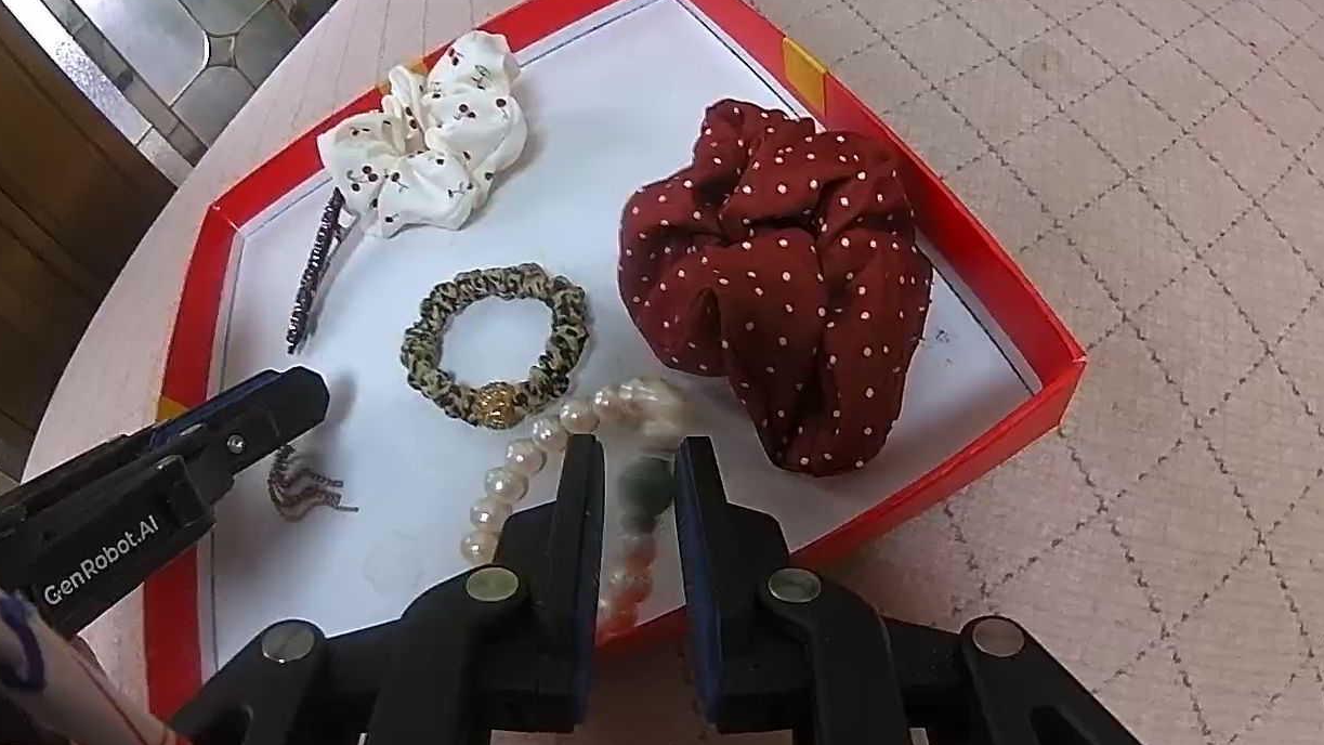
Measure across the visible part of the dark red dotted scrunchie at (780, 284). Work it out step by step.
Physical size ≈ 7.8 cm
Edges: (619, 245), (924, 329)
Size in pixels = √((924 - 619)² + (329 - 245)²) = 316 px
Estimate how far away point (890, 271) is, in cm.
13.8
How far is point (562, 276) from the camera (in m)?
0.192
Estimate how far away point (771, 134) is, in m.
0.163
